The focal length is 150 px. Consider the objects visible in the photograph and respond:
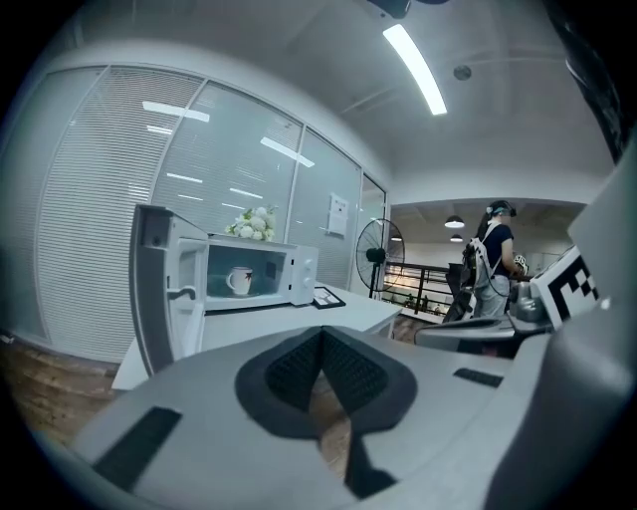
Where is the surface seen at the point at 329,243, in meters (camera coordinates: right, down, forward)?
(0.124, -0.125, 1.727)

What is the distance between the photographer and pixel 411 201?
239.3 cm

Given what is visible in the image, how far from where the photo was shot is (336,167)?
171.5cm

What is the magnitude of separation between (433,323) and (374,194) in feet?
8.053

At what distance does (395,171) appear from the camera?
263.4 cm

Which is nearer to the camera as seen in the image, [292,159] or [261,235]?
[261,235]

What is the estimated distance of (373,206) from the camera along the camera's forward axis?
239.9 cm

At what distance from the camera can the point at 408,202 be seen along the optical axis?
2434 millimetres

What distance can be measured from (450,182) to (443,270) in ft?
4.802

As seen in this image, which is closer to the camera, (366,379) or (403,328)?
(366,379)

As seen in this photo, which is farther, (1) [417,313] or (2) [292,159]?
(1) [417,313]

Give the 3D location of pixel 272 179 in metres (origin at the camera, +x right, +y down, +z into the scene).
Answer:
(-0.409, -0.650, 1.201)

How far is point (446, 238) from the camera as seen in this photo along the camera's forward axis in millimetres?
3084

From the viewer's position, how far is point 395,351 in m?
0.068

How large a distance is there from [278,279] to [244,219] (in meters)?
0.274

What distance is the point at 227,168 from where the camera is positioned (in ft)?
3.126

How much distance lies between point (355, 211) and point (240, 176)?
1.504 meters

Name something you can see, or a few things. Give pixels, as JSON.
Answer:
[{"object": "person", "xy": [489, 253]}]
